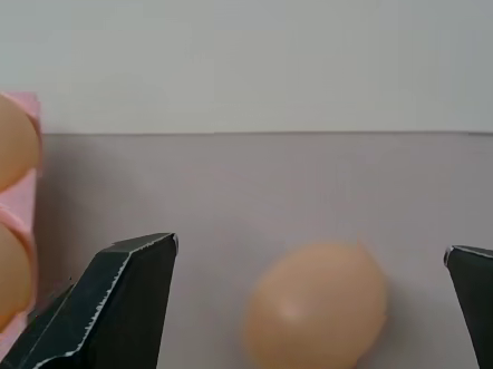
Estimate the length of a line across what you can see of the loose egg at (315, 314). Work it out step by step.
Actual span: about 3.8 cm
Edge pixels: (247, 314), (385, 314)
Apparent span = 385 - 247 = 138 px
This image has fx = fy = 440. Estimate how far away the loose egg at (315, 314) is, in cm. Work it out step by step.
Depth = focal length * actual span / apparent span = 440 * 3.8 / 138 = 12.1 cm
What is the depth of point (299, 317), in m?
0.114
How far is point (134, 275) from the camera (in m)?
0.070
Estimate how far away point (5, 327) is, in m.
0.110
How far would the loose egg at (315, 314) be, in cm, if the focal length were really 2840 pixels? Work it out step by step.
Depth = focal length * actual span / apparent span = 2840 * 3.8 / 138 = 78.2 cm
